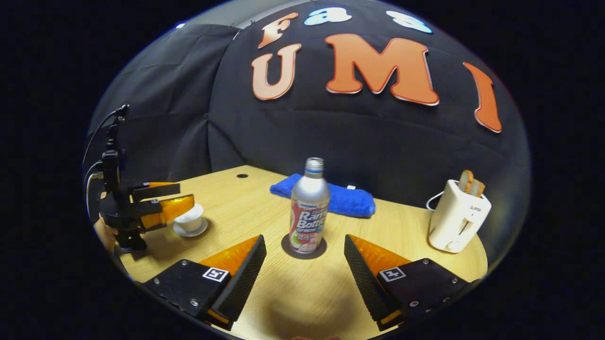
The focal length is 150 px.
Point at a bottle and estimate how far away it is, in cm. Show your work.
Pixel: (312, 189)
Edges: (291, 204), (327, 206)
Size in the image = sqrt((327 - 291)^2 + (206 - 204)^2) = 36 px
Real size ≈ 5.0 cm
Distance from the camera = focal length * real size / size in the image = 150 * 5.0 / 36 = 20.8 cm
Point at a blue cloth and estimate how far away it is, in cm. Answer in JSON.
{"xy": [351, 202], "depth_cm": 39.5}
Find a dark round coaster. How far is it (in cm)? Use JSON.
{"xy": [312, 255], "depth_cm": 23.4}
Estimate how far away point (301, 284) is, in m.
0.170
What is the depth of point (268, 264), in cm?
20.7
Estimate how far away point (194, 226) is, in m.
0.227
